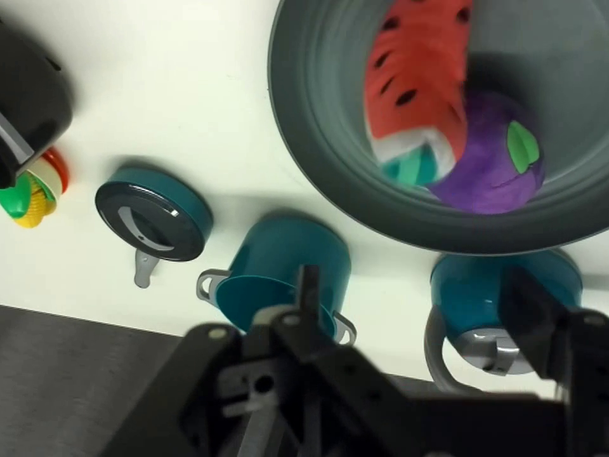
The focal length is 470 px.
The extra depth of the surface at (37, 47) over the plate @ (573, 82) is 108 millimeters.
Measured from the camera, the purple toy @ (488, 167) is 232 millimeters away.
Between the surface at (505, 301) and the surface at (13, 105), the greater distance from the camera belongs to the surface at (13, 105).
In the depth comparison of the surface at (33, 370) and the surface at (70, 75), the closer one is the surface at (70, 75).
